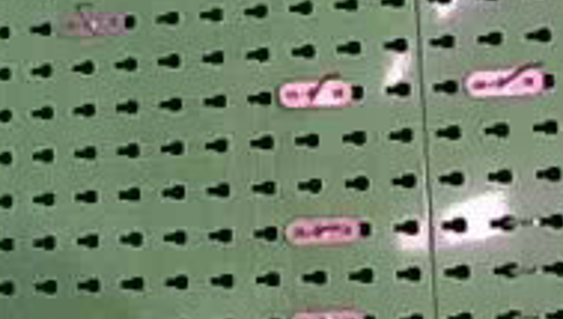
- What distance is the point at column 540, row 251 from the camera at, in m?
- about 0.713 meters
- please estimate depth for the point at column 498, row 287
[m]
- about 0.705 meters
- i need the depth for the point at column 269, row 311
[m]
- about 0.692 meters
- Range to the point at column 501, row 251, in m?
- about 0.711 meters
- How far would I have to move to get from the point at column 257, row 210 to the point at column 540, row 251 in a straight line, in m?
- about 0.299 meters
- What is the Euclidean distance between the point at column 442, row 189 and the point at column 215, row 144, in m?
- about 0.252 meters
- Let me know the depth of the point at column 257, row 210. [m]
- about 0.710 meters
